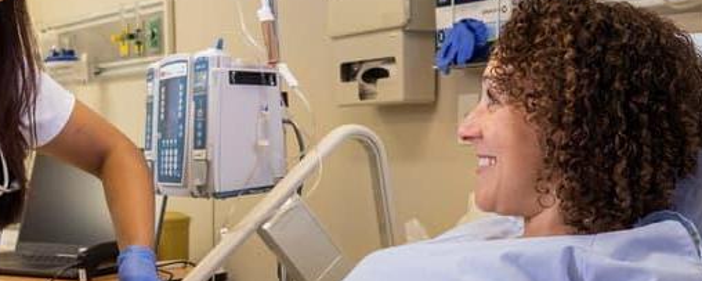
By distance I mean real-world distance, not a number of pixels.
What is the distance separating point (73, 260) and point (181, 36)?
3.06ft

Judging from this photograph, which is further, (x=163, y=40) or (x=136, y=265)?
(x=163, y=40)

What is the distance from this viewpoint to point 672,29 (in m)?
1.21

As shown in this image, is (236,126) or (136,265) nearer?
(136,265)

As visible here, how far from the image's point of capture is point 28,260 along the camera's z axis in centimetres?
266

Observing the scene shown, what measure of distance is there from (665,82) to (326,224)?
4.93ft

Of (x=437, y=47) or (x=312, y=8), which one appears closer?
(x=437, y=47)

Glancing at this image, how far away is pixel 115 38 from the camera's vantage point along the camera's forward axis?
11.1 feet

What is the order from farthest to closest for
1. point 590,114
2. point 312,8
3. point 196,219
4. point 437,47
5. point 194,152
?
point 196,219 → point 312,8 → point 437,47 → point 194,152 → point 590,114

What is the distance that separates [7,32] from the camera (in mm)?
1317

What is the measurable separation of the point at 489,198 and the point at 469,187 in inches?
31.3

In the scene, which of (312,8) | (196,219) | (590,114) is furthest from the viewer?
(196,219)

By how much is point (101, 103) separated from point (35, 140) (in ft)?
7.58

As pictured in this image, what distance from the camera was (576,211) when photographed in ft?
3.85

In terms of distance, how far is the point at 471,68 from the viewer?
202 centimetres

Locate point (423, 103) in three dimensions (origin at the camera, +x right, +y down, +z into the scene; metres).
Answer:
(0.19, -0.10, 2.16)

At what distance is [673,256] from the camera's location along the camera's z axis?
1083 millimetres

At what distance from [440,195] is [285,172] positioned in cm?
55

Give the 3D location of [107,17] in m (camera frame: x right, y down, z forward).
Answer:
(-1.03, -0.52, 3.51)

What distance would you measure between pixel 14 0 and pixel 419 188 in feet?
3.93

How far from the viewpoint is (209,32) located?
9.64 ft

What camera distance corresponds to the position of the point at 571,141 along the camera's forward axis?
3.79 ft

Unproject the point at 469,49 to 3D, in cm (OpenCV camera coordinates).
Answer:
(26, -20, 188)
